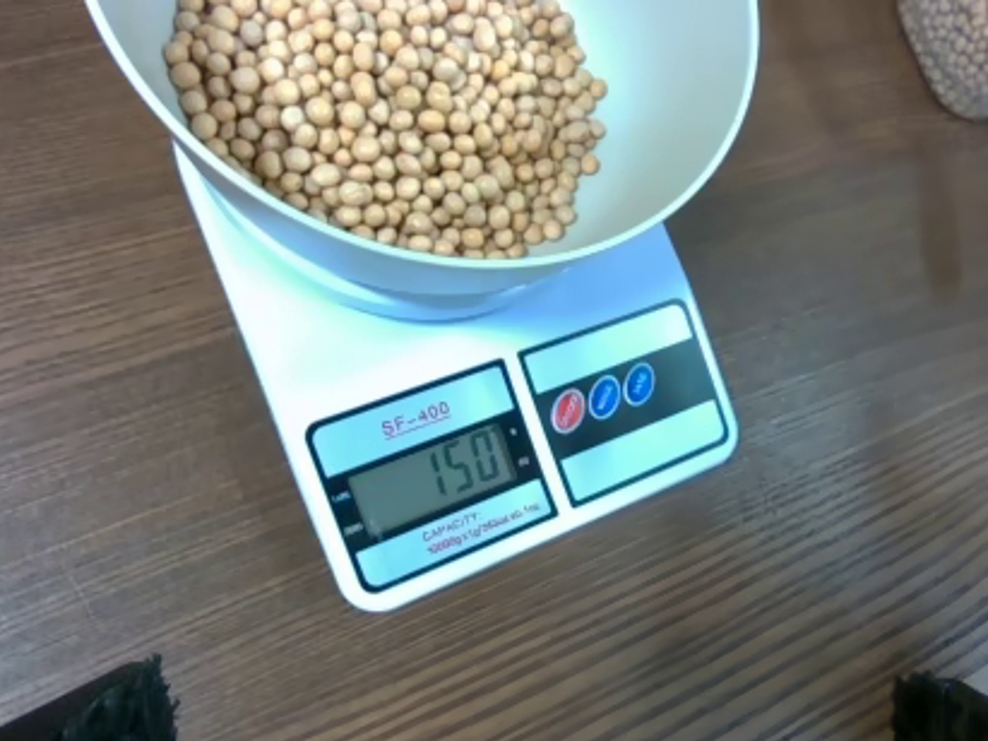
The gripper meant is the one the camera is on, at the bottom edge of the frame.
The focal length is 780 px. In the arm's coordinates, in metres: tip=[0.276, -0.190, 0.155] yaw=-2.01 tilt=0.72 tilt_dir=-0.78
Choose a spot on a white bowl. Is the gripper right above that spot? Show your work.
White bowl: pixel (671, 49)
Spot straight below the gripper: (403, 645)
Offset right in the image ≈ 0.064 m
Offset up in the image ≈ 0.180 m
Image right, in the arm's axes = (cos(yaw), sin(yaw)) = (cos(-2.01), sin(-2.01)) = (-0.425, -0.905)
Image up, in the arm's axes = (-sin(yaw), cos(yaw)) = (0.905, -0.425)
Move = offset right × image right + offset up × image up = 0.064 × (-0.425, -0.905) + 0.180 × (0.905, -0.425) = (0.136, -0.134) m
Target = tip + move = (0.276, -0.190) + (0.136, -0.134) = (0.412, -0.324) m
Distance to move = √(0.136² + (-0.134)²) = 0.191 m
Lined up (within 0.02 m)? 0.191 ≥ 0.02, so no
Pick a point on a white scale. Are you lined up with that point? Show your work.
White scale: pixel (484, 429)
Spot straight below the gripper: (403, 645)
Offset right in the image ≈ 0.020 m
Offset up in the image ≈ 0.069 m
Image right, in the arm's axes = (cos(yaw), sin(yaw)) = (cos(-2.01), sin(-2.01)) = (-0.425, -0.905)
Image up, in the arm's axes = (-sin(yaw), cos(yaw)) = (0.905, -0.425)
Move = offset right × image right + offset up × image up = 0.020 × (-0.425, -0.905) + 0.069 × (0.905, -0.425) = (0.054, -0.047) m
Target = tip + move = (0.276, -0.190) + (0.054, -0.047) = (0.330, -0.237) m
Distance to move = √(0.054² + (-0.047)²) = 0.072 m
Lined up (within 0.02 m)? 0.072 ≥ 0.02, so no
